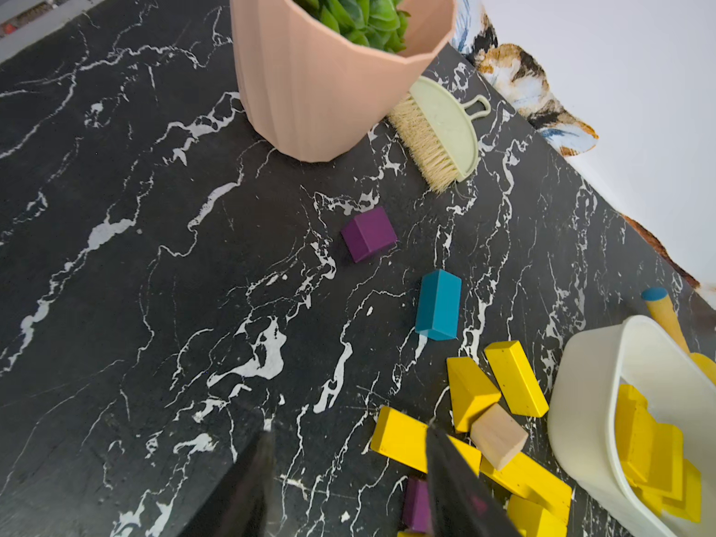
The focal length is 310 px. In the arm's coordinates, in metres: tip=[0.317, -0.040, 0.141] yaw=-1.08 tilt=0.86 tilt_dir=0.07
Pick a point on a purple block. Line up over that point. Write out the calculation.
Purple block: at (369, 234)
Where the gripper would land: (269, 406)
Gap right in the image: about 0.061 m
Gap up in the image: about 0.115 m
Image right, in the arm's axes = (cos(yaw), sin(yaw)) = (cos(-1.08), sin(-1.08)) = (0.471, -0.882)
Image up, in the arm's axes = (-sin(yaw), cos(yaw)) = (0.882, 0.471)
Move = gap right * image right + gap up * image up = 0.061 * (0.471, -0.882) + 0.115 * (0.882, 0.471) = (0.130, 0.000) m
Goal = tip + move = (0.317, -0.040) + (0.130, 0.000) = (0.447, -0.040) m
Distance to move = sqrt(0.130^2 + 0.000^2) = 0.130 m
Lined up already (within 0.02 m)? 0.130 >= 0.02, so no
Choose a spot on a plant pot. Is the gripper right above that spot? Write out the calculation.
Plant pot: at (320, 87)
Where the gripper would land: (269, 406)
Gap right in the image: about 0.000 m
Gap up in the image: about 0.165 m
Image right, in the arm's axes = (cos(yaw), sin(yaw)) = (cos(-1.08), sin(-1.08)) = (0.471, -0.882)
Image up, in the arm's axes = (-sin(yaw), cos(yaw)) = (0.882, 0.471)
Move = gap right * image right + gap up * image up = 0.000 * (0.471, -0.882) + 0.165 * (0.882, 0.471) = (0.146, 0.078) m
Goal = tip + move = (0.317, -0.040) + (0.146, 0.078) = (0.463, 0.038) m
Distance to move = sqrt(0.146^2 + 0.078^2) = 0.166 m
Lined up (within 0.02 m)? 0.166 >= 0.02, so no
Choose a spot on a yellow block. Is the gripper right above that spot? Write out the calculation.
Yellow block: at (511, 367)
Where the gripper would land: (269, 406)
Gap right in the image: about 0.201 m
Gap up in the image: about 0.023 m
Image right, in the arm's axes = (cos(yaw), sin(yaw)) = (cos(-1.08), sin(-1.08)) = (0.471, -0.882)
Image up, in the arm's axes = (-sin(yaw), cos(yaw)) = (0.882, 0.471)
Move = gap right * image right + gap up * image up = 0.201 * (0.471, -0.882) + 0.023 * (0.882, 0.471) = (0.115, -0.166) m
Goal = tip + move = (0.317, -0.040) + (0.115, -0.166) = (0.432, -0.206) m
Distance to move = sqrt(0.115^2 + (-0.166)^2) = 0.202 m
Lined up (within 0.02 m)? 0.202 >= 0.02, so no
